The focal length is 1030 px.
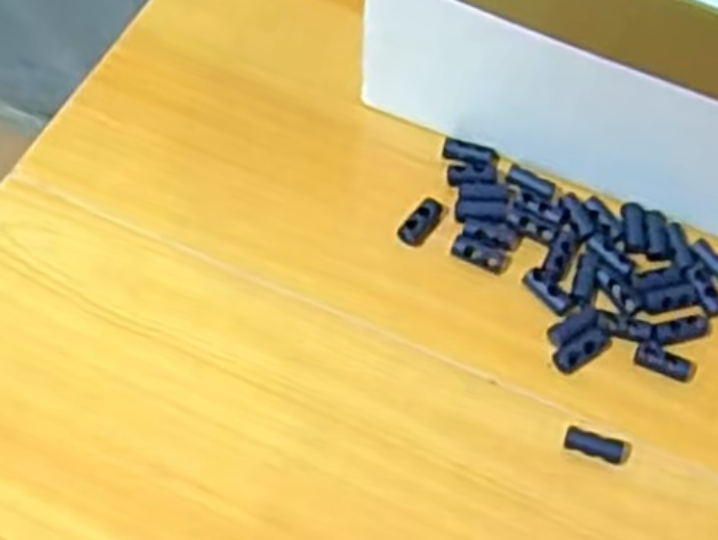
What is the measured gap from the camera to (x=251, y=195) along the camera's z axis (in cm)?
37.3

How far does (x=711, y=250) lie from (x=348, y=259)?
0.429 ft

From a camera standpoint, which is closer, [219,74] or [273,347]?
[273,347]

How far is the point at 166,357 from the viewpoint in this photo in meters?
0.34

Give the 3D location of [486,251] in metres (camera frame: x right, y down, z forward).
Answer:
(0.045, -0.006, 0.360)

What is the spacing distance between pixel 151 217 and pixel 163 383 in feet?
0.21

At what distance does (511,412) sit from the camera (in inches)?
13.15

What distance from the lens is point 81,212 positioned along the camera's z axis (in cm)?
36.6

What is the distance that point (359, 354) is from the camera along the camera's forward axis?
34.3 centimetres

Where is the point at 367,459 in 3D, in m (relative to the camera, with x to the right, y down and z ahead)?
(0.003, 0.059, 0.324)

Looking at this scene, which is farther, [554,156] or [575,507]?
[554,156]

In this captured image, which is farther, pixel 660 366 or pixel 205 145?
pixel 205 145

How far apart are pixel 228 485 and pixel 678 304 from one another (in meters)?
0.16

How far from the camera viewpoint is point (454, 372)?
1.118 feet

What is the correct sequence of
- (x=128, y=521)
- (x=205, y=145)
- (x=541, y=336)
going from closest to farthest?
(x=128, y=521)
(x=541, y=336)
(x=205, y=145)

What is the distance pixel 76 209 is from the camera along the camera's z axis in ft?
1.20

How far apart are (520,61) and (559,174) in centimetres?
5.7

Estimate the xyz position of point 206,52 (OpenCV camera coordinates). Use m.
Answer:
(-0.060, -0.085, 0.404)

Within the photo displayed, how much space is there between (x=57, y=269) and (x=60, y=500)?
8.0 cm

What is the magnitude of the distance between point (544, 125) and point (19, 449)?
0.659 feet

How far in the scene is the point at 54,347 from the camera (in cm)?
33.9

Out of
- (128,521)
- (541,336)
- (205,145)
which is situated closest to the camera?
(128,521)

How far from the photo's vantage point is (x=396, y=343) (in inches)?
13.61
